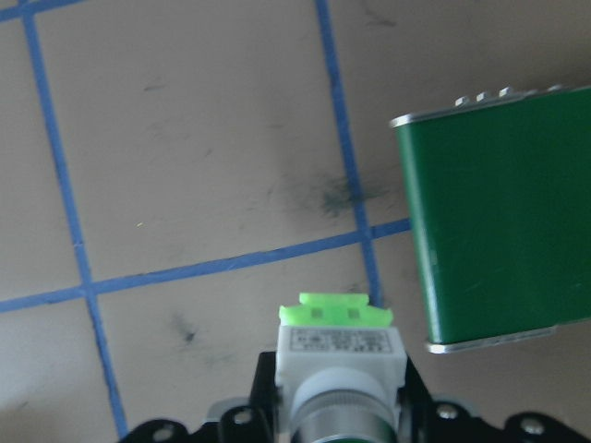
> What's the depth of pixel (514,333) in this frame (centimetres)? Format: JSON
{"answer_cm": 28.8}
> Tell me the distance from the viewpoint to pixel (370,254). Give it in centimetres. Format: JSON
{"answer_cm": 35.8}
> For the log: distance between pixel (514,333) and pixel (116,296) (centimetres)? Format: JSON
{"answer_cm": 31.6}
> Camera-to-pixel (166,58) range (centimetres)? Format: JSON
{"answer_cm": 35.1}
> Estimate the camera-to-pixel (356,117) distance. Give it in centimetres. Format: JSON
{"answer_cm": 34.8}
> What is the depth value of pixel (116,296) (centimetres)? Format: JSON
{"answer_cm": 37.1}
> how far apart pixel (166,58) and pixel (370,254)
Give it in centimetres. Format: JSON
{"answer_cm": 23.4}
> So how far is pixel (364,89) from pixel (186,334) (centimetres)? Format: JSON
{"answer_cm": 25.7}
